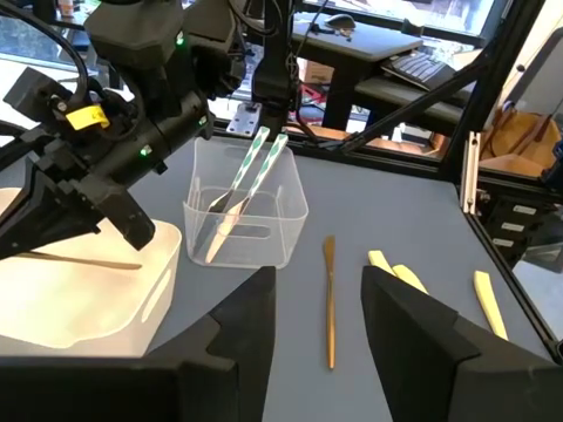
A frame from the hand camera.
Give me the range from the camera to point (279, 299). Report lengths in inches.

16.5 inches

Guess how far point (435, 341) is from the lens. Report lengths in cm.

6.5 centimetres

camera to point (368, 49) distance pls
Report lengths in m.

1.034 metres

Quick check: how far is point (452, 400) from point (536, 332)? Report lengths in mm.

487 millimetres

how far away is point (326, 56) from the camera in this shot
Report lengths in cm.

102.1 centimetres

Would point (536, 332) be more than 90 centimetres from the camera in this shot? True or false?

False

